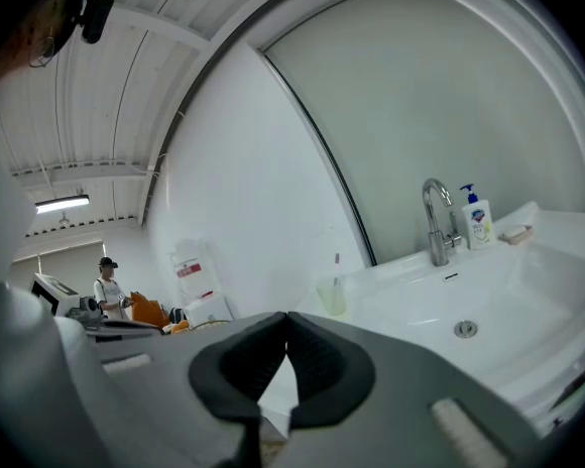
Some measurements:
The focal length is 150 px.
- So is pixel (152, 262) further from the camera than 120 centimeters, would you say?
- yes
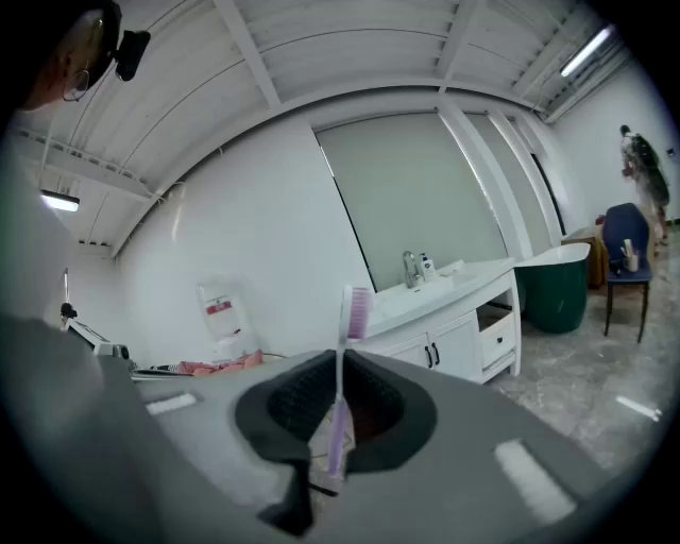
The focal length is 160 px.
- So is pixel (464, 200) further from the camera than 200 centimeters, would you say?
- no
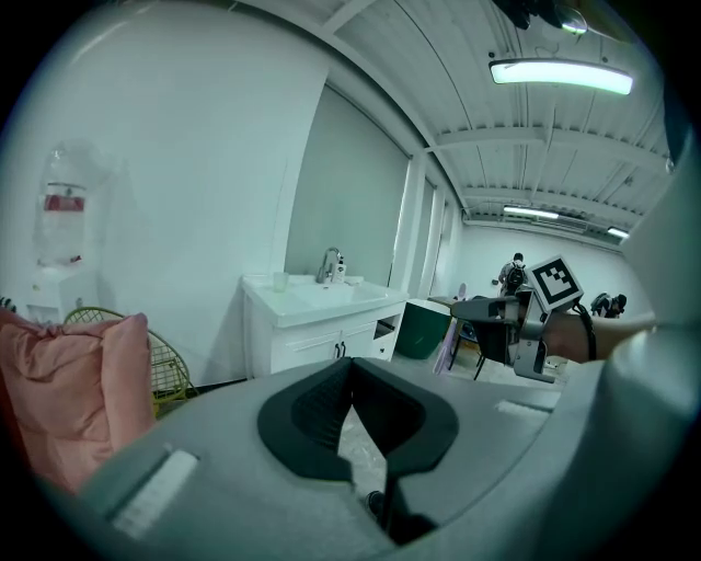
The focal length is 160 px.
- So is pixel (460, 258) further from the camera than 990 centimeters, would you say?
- no
